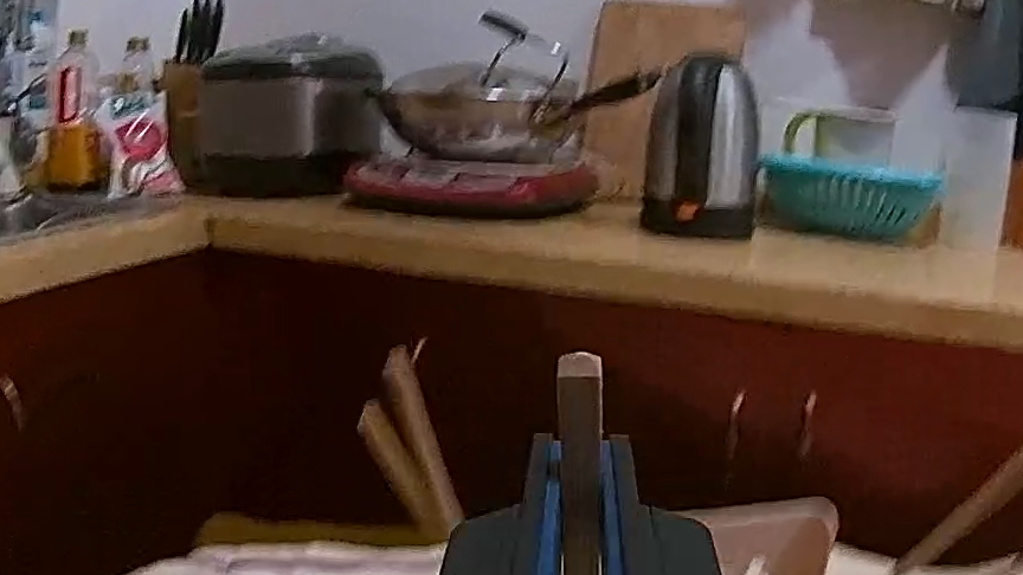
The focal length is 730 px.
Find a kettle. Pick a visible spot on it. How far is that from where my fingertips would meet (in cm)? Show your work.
Where the fingertips would meet: at (582, 469), depth ≈ 13.1 cm
Kettle: at (702, 131), depth ≈ 83.3 cm
Forward = object depth - fingertip depth = 83.3 - 13.1 = 70.2 cm
Right of the fingertips ≈ 13.8 cm
Down from the fingertips ≈ -20.6 cm
Straight-line distance = sqrt(forward^2 + right^2 + down^2) = sqrt(70.2^2 + 13.8^2 + (-20.6)^2) = 74.5 cm
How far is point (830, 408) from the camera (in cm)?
70.9
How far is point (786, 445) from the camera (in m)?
0.72
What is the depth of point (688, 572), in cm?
8.5
